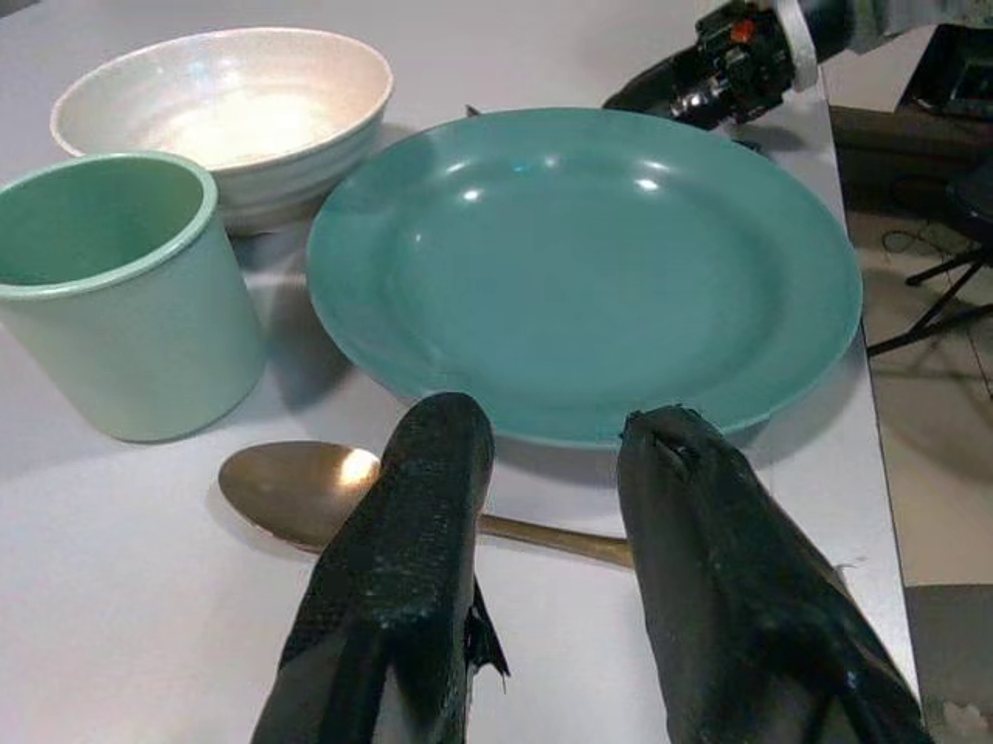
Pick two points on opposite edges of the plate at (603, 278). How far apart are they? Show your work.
True size: about 22.5 cm
Endpoints: (309, 278), (858, 278)
Size in pixels = 858 - 309 = 549 px
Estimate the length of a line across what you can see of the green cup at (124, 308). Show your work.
True size: about 11.0 cm
Endpoints: (78, 158), (165, 438)
Size in pixels = sqrt((165 - 78)^2 + (438 - 158)^2) = 293 px
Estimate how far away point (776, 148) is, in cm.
38.5
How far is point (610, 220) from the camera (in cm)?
32.4
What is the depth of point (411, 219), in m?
0.315
